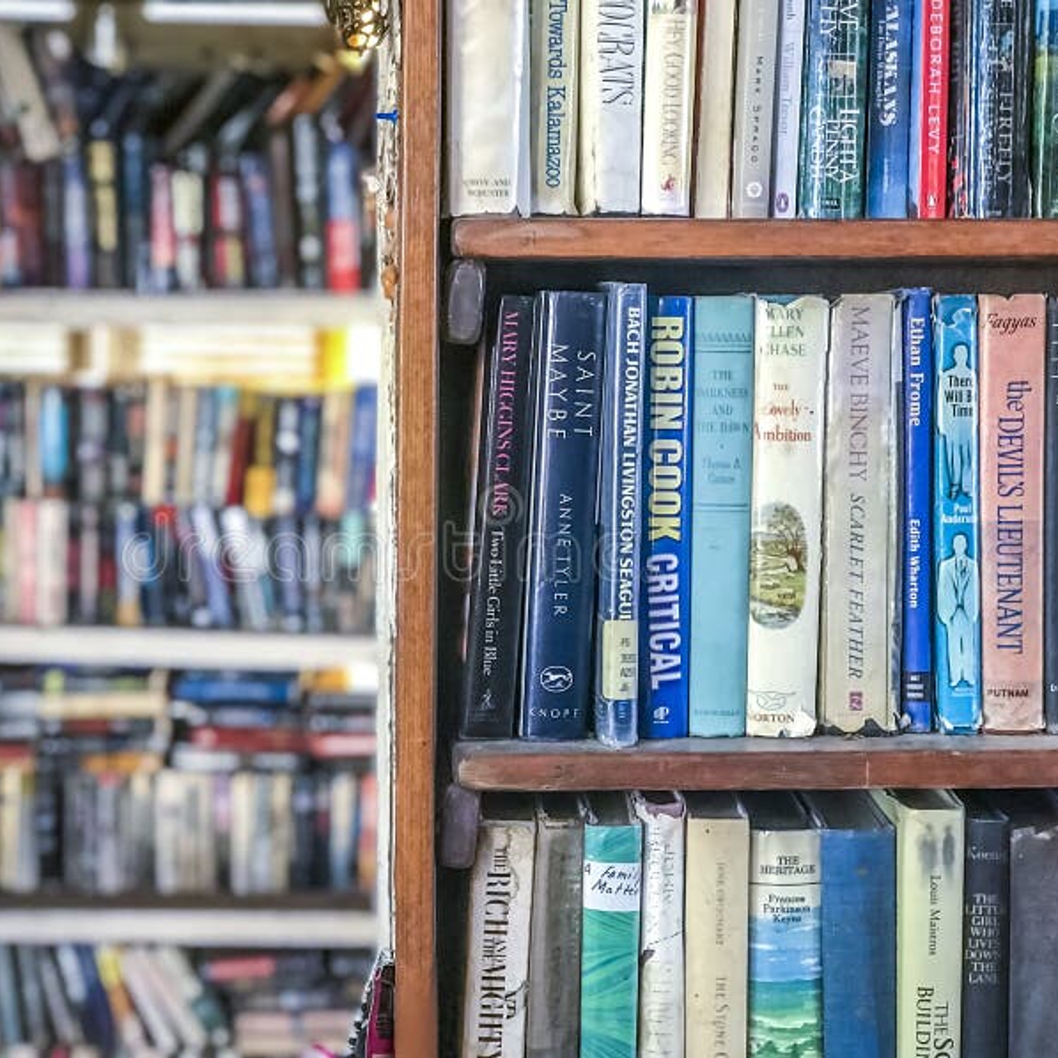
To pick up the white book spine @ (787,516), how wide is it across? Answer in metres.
about 0.033 m

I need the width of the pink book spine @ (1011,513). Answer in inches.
about 1.2 in

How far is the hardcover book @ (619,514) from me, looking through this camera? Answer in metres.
about 1.071 m

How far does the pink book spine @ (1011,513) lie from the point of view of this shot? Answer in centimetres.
about 108.0 cm

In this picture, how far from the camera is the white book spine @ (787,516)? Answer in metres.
about 1.080 m

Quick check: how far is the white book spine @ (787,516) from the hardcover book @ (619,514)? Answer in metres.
about 0.085 m

